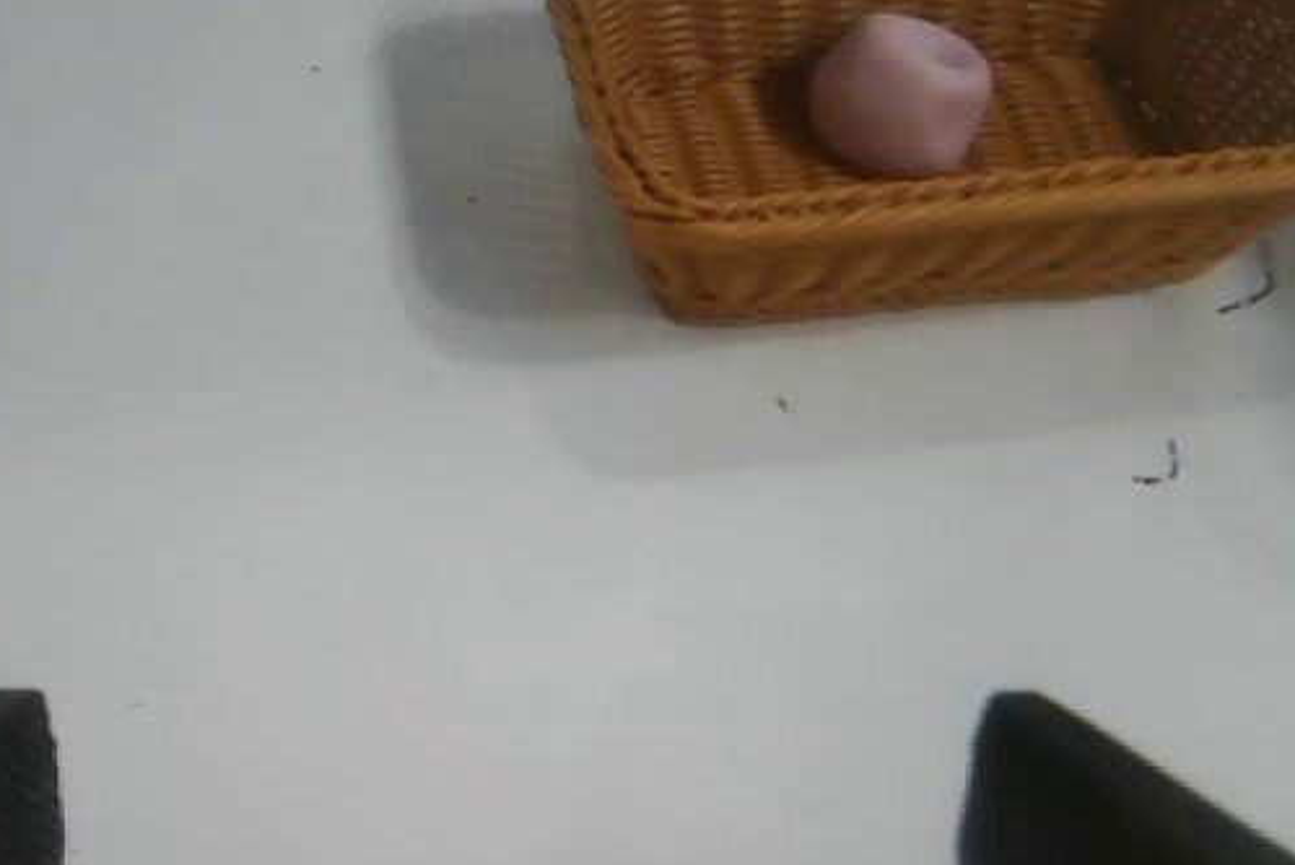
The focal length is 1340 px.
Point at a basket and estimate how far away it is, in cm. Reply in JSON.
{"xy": [927, 206], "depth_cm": 36.6}
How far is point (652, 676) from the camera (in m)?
0.365
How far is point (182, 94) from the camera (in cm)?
50.1
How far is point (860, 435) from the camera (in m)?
0.415
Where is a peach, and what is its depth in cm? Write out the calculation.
Pixel: (899, 92)
Endpoints: (814, 75), (985, 118)
Apparent span = √((985 − 814)² + (118 − 75)²) = 176 px
True span ≈ 6.1 cm
Depth = focal length × true span ÷ apparent span = 1340 × 6.1 ÷ 176 = 46.4 cm
